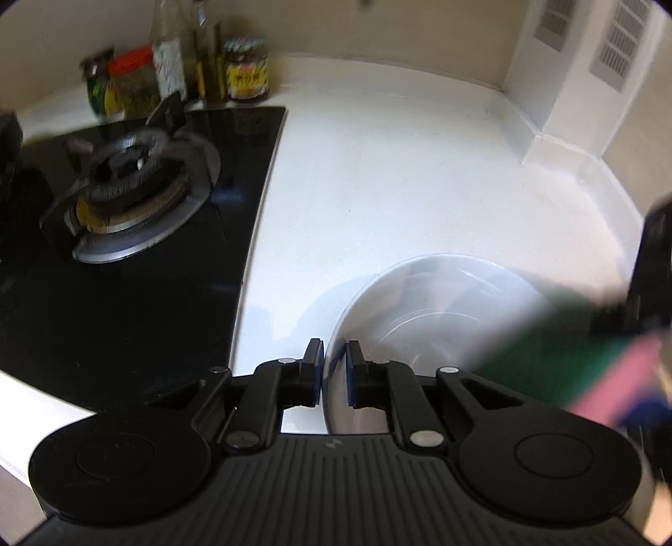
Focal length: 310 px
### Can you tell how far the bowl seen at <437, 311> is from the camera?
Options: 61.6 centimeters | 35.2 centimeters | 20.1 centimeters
20.1 centimeters

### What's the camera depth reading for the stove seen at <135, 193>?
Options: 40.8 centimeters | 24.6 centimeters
24.6 centimeters

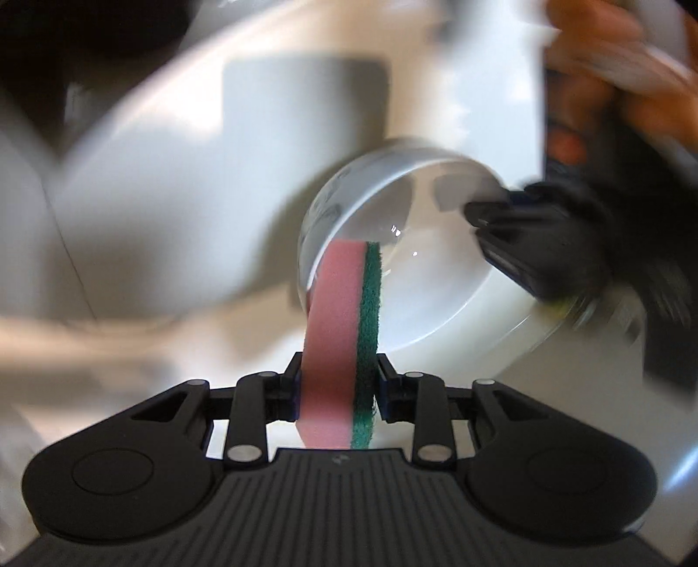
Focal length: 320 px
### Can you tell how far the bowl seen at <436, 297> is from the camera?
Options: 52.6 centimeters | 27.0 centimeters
27.0 centimeters

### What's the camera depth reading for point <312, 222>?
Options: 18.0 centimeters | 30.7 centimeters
18.0 centimeters

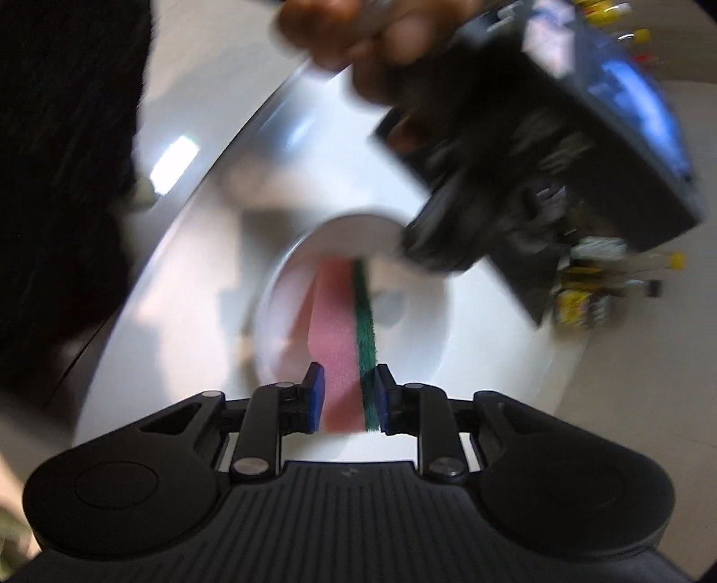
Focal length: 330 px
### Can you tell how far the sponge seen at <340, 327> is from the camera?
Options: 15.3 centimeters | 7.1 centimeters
15.3 centimeters

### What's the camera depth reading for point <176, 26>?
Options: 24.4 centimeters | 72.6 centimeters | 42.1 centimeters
72.6 centimeters

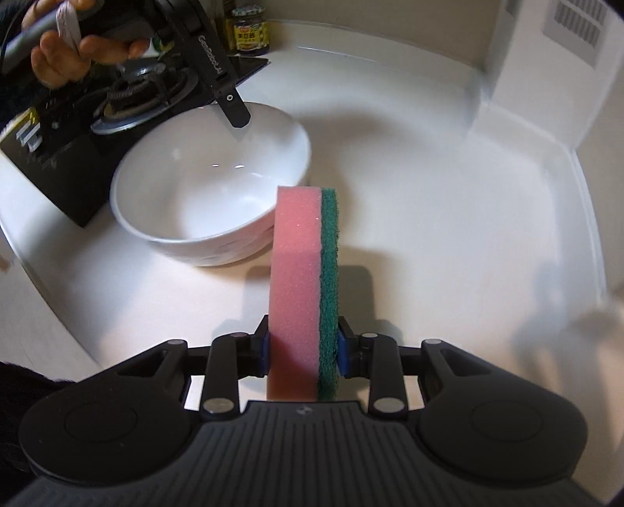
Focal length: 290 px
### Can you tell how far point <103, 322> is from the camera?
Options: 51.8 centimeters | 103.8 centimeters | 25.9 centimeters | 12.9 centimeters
25.9 centimeters

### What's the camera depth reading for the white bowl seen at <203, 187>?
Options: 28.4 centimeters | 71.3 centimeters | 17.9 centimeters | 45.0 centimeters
28.4 centimeters

